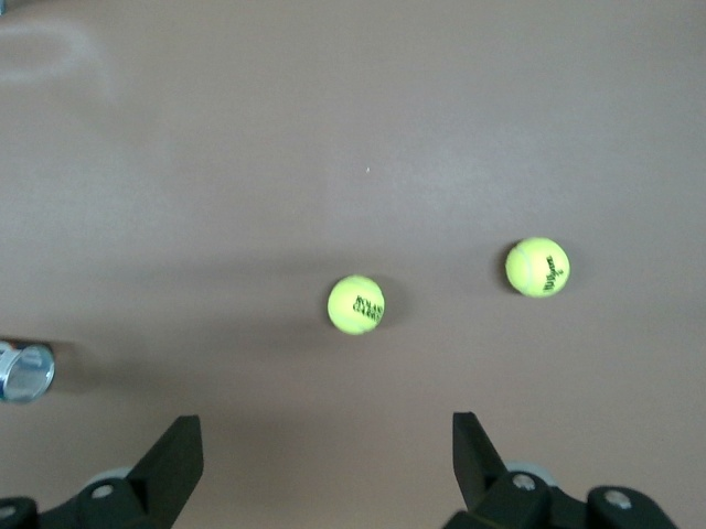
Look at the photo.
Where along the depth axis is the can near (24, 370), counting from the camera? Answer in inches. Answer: About 22.2 in.
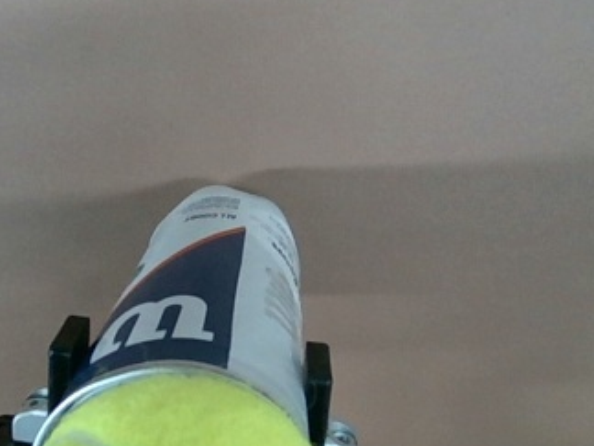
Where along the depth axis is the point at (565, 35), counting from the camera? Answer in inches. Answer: About 13.7 in.
